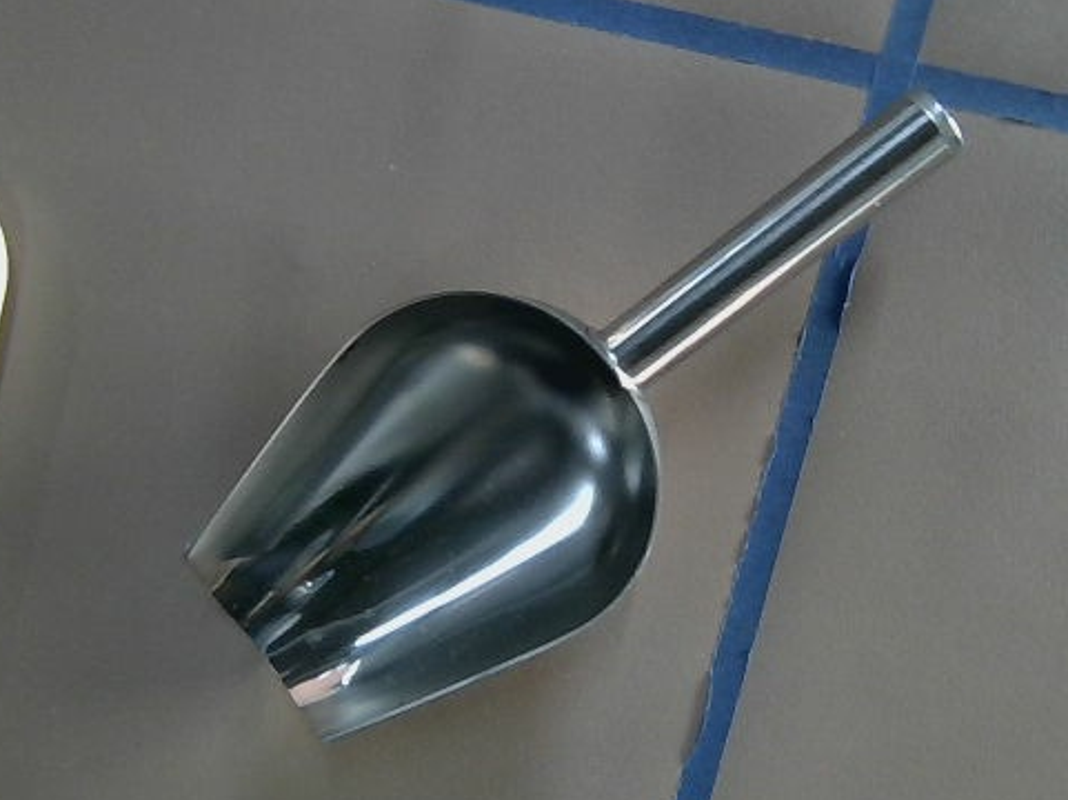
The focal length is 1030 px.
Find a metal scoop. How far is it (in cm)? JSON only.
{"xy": [442, 512], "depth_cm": 28.6}
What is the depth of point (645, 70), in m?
0.30
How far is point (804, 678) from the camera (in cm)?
30.2
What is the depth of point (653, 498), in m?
0.26
